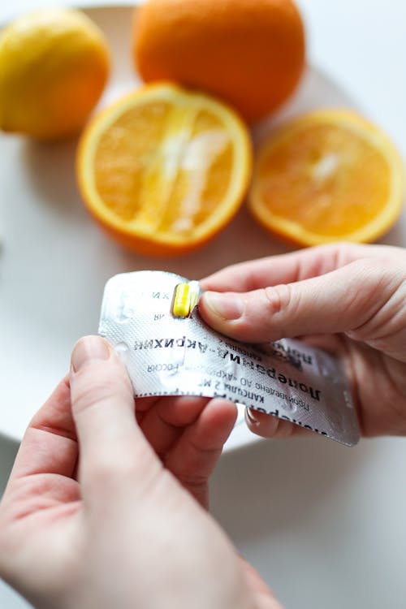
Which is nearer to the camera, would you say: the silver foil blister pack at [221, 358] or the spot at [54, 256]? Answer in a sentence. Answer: Between the silver foil blister pack at [221, 358] and the spot at [54, 256], the lens is nearest to the silver foil blister pack at [221, 358].
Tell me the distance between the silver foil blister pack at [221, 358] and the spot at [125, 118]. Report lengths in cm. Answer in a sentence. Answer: The Euclidean distance from the silver foil blister pack at [221, 358] to the spot at [125, 118] measures 15 centimeters.
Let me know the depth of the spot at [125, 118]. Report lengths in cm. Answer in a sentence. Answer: The z-distance from the camera to the spot at [125, 118] is 39 centimeters.
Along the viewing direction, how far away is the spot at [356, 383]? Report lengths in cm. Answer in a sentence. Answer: From the lens, the spot at [356, 383] is about 35 centimeters away.
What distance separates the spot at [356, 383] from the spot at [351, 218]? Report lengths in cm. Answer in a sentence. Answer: Taking depth into account, the spot at [356, 383] and the spot at [351, 218] are 8 centimeters apart.
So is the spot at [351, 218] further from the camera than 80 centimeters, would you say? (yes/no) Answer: no
